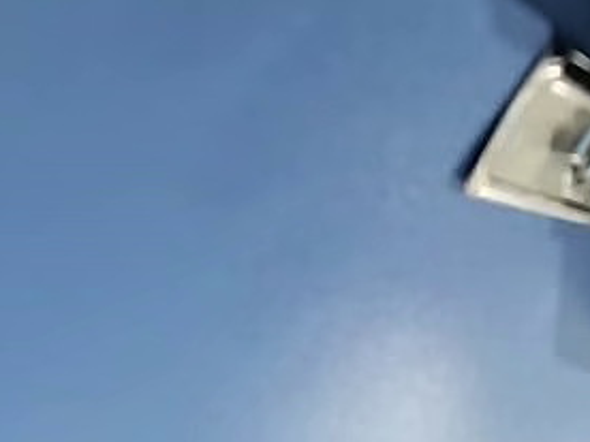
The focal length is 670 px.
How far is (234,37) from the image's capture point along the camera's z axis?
0.070m

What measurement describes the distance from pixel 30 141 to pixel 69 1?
0.51 inches

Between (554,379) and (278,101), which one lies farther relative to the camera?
(554,379)

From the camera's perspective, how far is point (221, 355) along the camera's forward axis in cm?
8.1

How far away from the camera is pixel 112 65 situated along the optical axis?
0.223 feet

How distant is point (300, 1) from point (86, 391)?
47 millimetres

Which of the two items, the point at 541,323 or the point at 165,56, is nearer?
the point at 165,56

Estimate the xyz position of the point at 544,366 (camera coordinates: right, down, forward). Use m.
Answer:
(0.039, 0.023, 0.100)

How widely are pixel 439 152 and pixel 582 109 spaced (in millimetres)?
20

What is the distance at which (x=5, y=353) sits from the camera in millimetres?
74

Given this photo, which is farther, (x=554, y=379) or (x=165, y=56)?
(x=554, y=379)

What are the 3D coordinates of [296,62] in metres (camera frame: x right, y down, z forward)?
(0.001, -0.016, 0.072)

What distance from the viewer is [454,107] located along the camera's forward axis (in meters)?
0.077

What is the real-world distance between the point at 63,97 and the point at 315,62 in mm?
23

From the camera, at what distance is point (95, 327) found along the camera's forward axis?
0.075 metres

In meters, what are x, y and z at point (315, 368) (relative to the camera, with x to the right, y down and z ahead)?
(0.003, 0.019, 0.085)

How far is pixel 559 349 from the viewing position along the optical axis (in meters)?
0.099

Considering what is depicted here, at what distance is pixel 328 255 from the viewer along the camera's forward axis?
0.260 ft

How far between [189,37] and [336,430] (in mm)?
53

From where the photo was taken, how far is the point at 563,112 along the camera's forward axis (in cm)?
8.0
